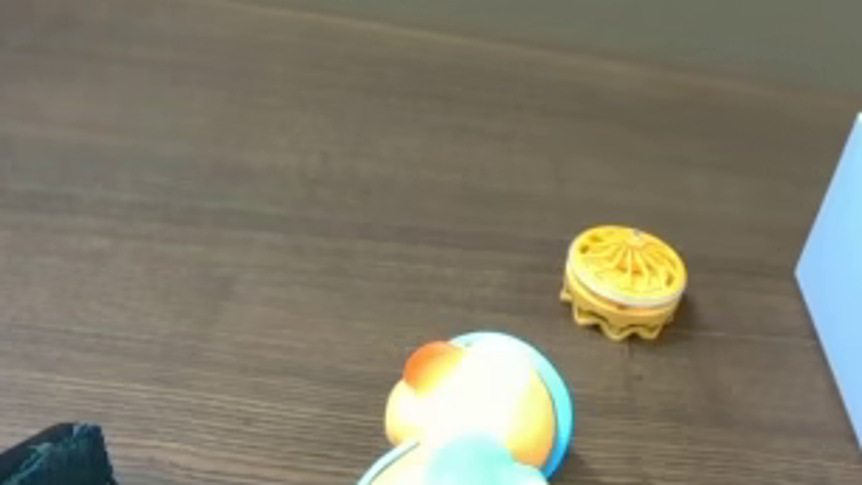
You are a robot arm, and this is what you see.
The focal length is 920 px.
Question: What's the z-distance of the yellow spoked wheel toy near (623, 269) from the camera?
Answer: 38.4 centimetres

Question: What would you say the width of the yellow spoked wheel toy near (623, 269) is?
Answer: 4.8 centimetres

